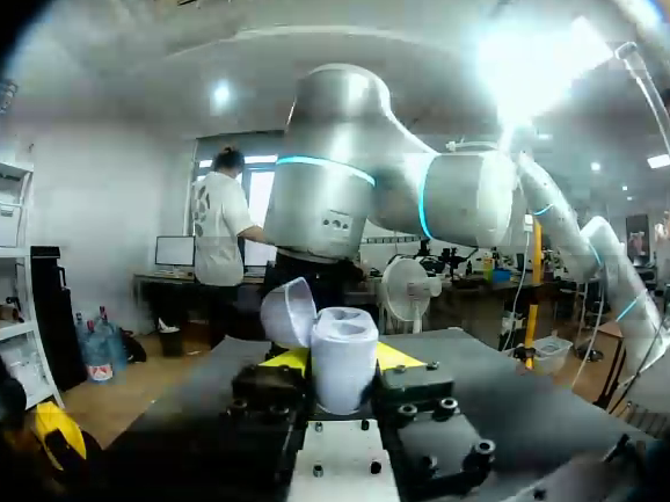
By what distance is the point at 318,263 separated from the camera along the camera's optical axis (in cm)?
21.6

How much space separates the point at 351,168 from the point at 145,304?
3011mm

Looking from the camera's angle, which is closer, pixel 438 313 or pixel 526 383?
pixel 526 383

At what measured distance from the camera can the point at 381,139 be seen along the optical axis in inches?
8.01

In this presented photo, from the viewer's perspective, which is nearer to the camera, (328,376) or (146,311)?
(328,376)

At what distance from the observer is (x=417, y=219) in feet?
0.76

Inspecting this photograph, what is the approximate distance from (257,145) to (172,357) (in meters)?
2.64

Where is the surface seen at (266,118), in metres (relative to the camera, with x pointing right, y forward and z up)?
(-0.825, 2.506, 1.561)

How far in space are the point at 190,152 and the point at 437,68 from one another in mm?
3189

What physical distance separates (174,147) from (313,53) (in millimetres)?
2297

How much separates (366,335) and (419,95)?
2.70m

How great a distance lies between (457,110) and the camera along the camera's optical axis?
7.205 ft

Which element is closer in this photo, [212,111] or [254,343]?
[254,343]

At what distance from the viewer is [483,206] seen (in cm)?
19.3

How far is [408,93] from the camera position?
6.665 feet

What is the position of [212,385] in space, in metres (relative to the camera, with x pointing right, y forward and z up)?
(-0.219, 0.347, -0.239)

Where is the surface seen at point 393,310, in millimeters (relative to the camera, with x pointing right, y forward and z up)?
(283, 1137, -287)

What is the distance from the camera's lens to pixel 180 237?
2401 millimetres

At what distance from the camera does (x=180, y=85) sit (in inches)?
64.57

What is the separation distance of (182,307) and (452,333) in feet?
9.52

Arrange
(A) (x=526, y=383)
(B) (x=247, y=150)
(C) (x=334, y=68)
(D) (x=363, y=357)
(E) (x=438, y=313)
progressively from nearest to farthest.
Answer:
(D) (x=363, y=357) → (C) (x=334, y=68) → (A) (x=526, y=383) → (E) (x=438, y=313) → (B) (x=247, y=150)

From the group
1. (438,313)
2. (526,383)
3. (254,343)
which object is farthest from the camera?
(438,313)

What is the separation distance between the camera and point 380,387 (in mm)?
79
